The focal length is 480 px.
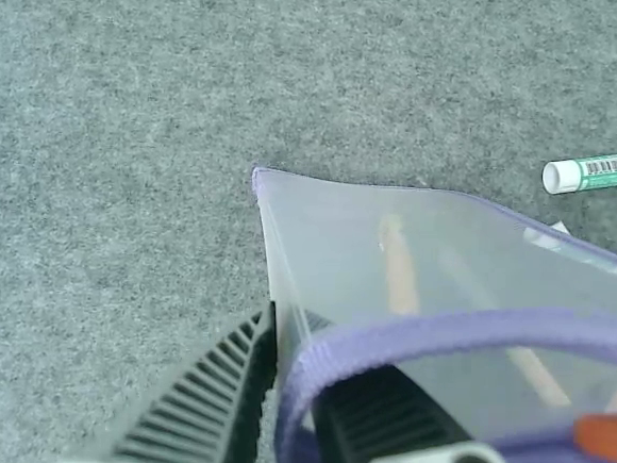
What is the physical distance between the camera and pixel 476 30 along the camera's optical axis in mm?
335

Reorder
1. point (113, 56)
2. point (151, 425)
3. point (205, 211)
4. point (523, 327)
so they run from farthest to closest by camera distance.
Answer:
point (113, 56)
point (205, 211)
point (523, 327)
point (151, 425)

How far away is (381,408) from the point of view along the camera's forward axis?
0.095 metres

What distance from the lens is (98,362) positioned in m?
0.272

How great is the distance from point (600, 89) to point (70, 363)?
375 millimetres

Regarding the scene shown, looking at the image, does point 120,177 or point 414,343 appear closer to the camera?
point 414,343

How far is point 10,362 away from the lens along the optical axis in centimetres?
27.1

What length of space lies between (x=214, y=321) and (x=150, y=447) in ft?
0.650

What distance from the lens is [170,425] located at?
88 millimetres

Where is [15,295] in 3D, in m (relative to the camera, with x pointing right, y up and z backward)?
(-0.170, -0.037, -0.281)

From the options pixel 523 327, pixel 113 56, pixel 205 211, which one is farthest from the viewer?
pixel 113 56

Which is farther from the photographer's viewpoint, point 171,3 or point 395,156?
point 171,3

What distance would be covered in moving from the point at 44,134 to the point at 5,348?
0.132m

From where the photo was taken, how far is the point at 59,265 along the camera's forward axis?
28.6 cm

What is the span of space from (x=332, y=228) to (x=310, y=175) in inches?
2.14

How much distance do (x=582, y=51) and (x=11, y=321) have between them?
40.4 cm

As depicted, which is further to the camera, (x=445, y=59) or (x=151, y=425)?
(x=445, y=59)

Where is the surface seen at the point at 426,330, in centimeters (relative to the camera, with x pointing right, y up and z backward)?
(2.6, -2.2, -10.4)

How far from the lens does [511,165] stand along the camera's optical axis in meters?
0.308

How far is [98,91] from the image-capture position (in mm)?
318

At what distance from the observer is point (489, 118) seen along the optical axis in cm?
31.7

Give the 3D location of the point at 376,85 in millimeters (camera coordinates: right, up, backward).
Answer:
(45, 97, -322)

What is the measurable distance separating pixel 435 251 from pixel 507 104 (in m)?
0.128
